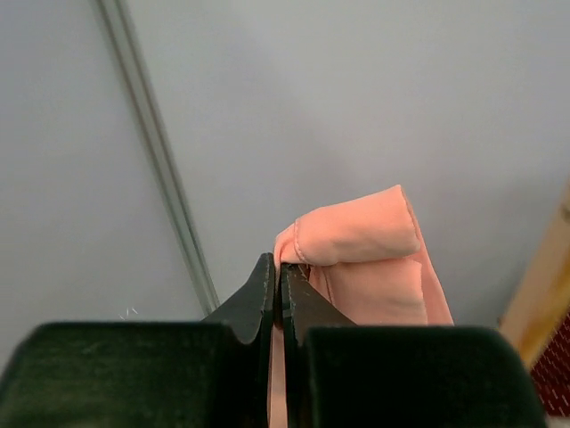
What's the camera's distance to the surface at (70, 193)? About 44.8 centimetres.
The surface at (304, 17) — depth? About 42.2 centimetres.
What's the distance to the surface at (93, 29) from the camera position? About 45.7 centimetres.
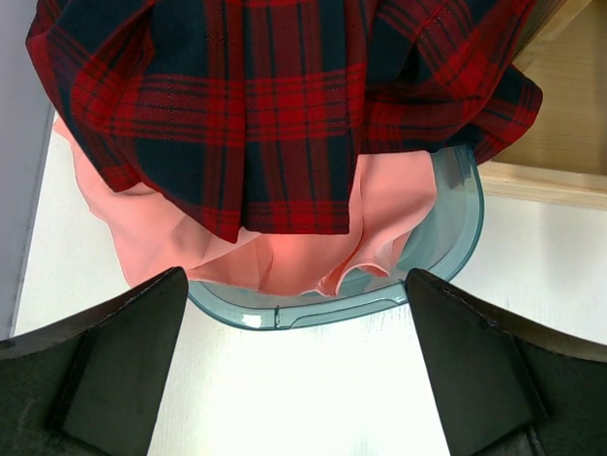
What's the camera's distance to the surface at (150, 16)? About 22.4 centimetres.
The surface at (545, 210) — depth? About 36.5 centimetres.
What's the distance to the surface at (521, 247) from the camera position? About 36.1 centimetres.
